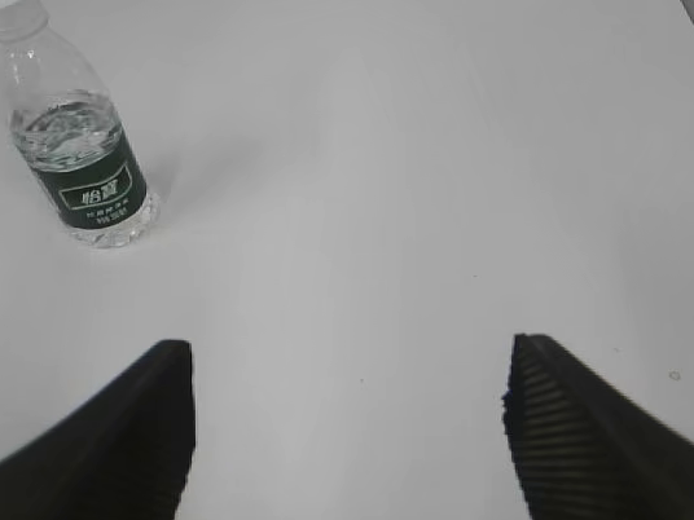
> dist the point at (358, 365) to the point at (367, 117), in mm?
216
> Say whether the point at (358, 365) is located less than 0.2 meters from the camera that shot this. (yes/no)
no
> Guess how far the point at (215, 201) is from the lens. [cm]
45.3
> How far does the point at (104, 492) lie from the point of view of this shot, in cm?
8.2
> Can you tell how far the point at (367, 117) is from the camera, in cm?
50.0
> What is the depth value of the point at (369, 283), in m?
0.407
